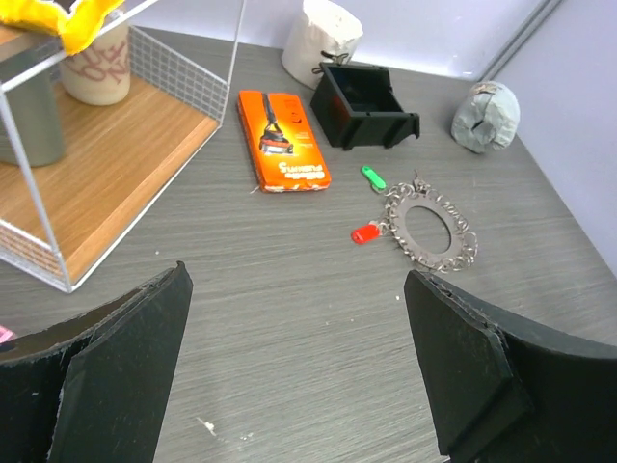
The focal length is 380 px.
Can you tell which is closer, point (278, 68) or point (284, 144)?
point (284, 144)

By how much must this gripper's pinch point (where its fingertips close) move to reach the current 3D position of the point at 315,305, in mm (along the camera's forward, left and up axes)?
(305, -11, -68)

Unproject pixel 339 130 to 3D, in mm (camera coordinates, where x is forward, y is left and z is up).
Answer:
(588, -47, 159)

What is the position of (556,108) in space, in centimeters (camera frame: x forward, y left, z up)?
(82.5, -54.5, 27.5)

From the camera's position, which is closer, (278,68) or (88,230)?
(88,230)

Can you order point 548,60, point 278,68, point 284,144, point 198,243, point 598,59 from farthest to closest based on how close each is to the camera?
1. point 548,60
2. point 598,59
3. point 278,68
4. point 284,144
5. point 198,243

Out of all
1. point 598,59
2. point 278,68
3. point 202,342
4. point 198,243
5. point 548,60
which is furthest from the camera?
point 548,60

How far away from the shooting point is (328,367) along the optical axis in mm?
419

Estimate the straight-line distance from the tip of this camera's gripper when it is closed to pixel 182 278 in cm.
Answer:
4.5

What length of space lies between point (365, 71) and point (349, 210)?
26.0cm

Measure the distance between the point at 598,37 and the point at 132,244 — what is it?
933 millimetres

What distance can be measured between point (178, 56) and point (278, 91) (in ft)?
0.631

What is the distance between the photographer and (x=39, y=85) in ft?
1.130

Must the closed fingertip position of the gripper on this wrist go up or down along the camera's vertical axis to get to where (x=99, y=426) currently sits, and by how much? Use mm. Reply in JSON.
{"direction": "down", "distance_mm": 24}

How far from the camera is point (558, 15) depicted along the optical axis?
2.666 feet

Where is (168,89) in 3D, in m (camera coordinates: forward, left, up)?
(0.525, 0.197, 0.201)

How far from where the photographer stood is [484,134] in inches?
28.42

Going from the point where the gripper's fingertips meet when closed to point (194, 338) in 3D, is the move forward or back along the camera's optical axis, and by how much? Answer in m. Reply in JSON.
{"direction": "forward", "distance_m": 0.236}

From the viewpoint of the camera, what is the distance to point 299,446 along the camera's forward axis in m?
0.367

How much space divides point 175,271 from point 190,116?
1.449 ft

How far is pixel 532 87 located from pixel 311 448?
90.6cm

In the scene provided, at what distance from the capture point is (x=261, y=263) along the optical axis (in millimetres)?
457

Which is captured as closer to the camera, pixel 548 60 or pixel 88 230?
pixel 88 230

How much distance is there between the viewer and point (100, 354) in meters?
0.082

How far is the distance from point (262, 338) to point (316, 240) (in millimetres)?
153

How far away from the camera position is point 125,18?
0.245 metres

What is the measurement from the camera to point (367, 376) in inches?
16.95
